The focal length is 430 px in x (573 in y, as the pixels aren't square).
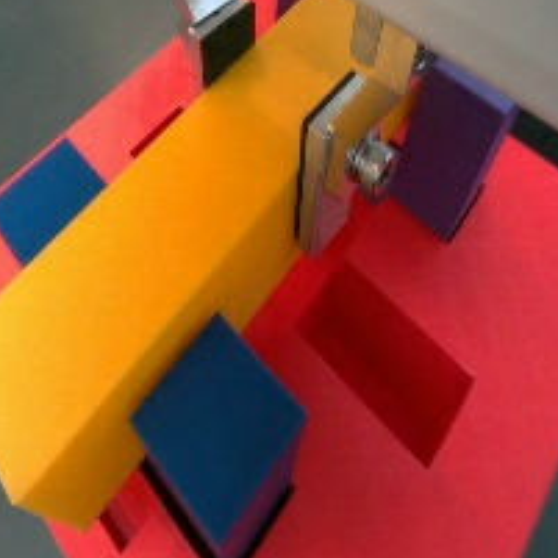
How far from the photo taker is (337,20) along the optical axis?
145mm

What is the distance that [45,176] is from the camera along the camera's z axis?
0.411 ft

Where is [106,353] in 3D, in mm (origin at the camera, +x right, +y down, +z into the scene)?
(-38, 12, 92)

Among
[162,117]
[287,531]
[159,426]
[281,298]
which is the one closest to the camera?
[159,426]

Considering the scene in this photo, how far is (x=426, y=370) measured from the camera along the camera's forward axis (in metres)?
0.186

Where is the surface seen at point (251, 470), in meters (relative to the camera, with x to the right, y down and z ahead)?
(-0.006, 0.032, 0.096)

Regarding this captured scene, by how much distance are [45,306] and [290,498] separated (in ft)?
0.298

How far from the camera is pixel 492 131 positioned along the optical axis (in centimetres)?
15.1

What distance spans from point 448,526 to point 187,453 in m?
0.095

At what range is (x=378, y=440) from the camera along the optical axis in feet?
0.510

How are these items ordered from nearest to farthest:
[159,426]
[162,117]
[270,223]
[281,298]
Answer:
[159,426] → [270,223] → [281,298] → [162,117]

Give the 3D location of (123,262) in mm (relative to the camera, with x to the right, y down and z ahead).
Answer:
(-38, -3, 102)

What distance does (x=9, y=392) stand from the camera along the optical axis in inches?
3.43

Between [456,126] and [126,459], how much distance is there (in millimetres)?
137

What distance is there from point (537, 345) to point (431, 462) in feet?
0.191

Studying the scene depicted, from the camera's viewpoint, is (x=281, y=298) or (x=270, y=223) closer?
(x=270, y=223)

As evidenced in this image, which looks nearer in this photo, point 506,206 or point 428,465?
point 428,465

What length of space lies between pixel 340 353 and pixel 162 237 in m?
0.131

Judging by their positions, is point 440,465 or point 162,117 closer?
point 440,465

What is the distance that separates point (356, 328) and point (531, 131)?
0.514 ft

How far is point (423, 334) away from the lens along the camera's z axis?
0.575ft

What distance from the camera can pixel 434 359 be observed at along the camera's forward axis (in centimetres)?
17.8

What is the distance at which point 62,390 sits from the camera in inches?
3.47
